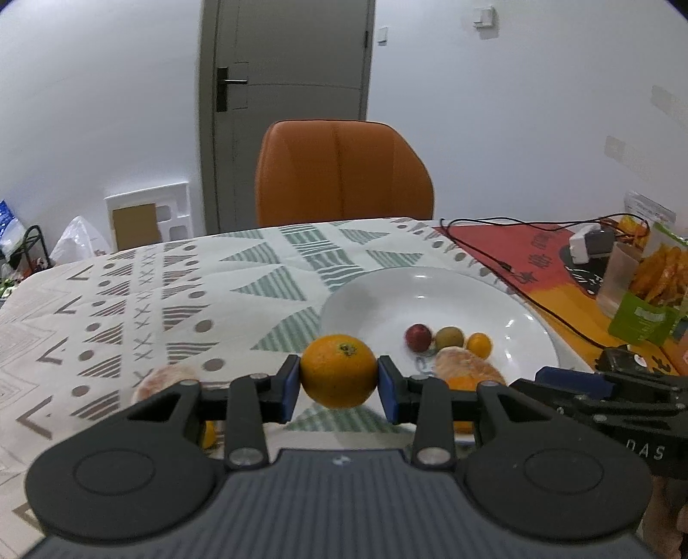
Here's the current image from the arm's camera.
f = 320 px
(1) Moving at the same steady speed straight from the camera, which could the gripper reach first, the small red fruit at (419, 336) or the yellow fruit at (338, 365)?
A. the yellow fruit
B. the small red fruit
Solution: A. the yellow fruit
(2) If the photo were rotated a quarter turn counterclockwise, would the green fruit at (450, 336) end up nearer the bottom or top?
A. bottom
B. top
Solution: B. top
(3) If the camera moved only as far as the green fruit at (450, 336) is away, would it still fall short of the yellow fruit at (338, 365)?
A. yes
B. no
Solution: B. no
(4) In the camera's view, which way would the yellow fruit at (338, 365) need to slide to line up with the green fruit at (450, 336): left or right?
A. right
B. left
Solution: A. right
